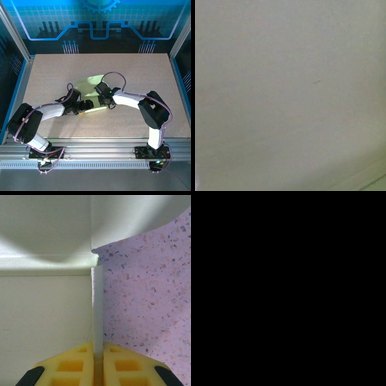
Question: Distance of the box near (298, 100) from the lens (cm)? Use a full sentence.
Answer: Along the camera's viewing axis, the box near (298, 100) is 12.6 centimeters out.

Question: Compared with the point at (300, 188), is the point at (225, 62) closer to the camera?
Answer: Yes.

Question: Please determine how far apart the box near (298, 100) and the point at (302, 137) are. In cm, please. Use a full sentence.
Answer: The 3D distance between the box near (298, 100) and the point at (302, 137) comes to 1.5 centimeters.

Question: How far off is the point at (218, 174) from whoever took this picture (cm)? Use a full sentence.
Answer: The camera's distance to the point at (218, 174) comes out to 10.3 centimeters.

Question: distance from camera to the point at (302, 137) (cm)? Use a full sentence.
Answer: The camera's distance to the point at (302, 137) comes out to 12.9 centimeters.

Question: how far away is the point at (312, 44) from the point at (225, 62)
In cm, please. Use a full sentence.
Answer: The straight-line distance between the point at (225, 62) and the point at (312, 44) is 4.0 centimeters.

